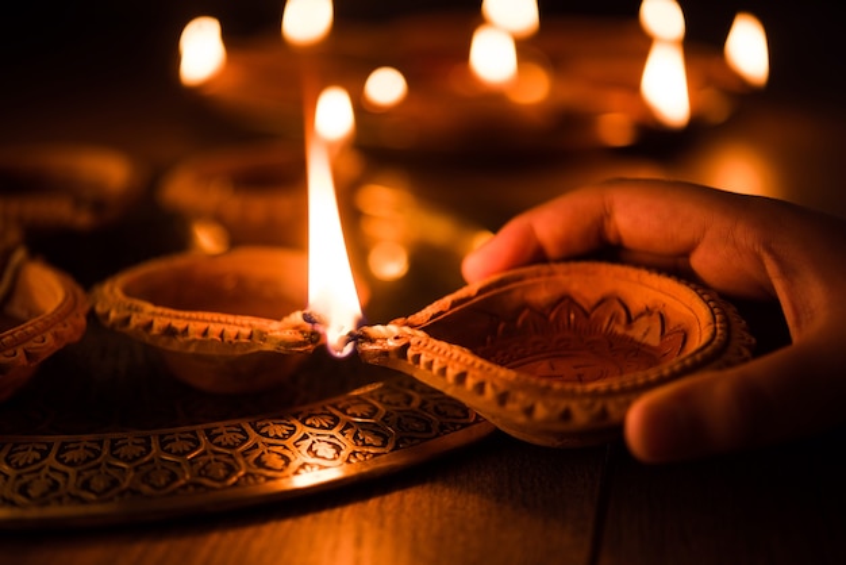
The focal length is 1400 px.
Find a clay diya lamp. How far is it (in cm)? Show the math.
Position in the image: (562, 346)
Edge pixels: (362, 357), (746, 333)
Apparent span = √((746 − 362)² + (357 − 333)²) = 385 px
Actual span ≈ 9.1 cm
Depth = focal length × actual span ÷ apparent span = 1400 × 9.1 ÷ 385 = 33.1 cm
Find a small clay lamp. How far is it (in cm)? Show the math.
Position in the image: (216, 314)
Edge pixels: (92, 300), (319, 335)
Apparent span = √((319 − 92)² + (335 − 300)²) = 230 px
Actual span ≈ 5.7 cm
Depth = focal length × actual span ÷ apparent span = 1400 × 5.7 ÷ 230 = 34.7 cm
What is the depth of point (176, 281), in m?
0.376
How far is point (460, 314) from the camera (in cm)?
33.6
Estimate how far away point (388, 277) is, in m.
0.437
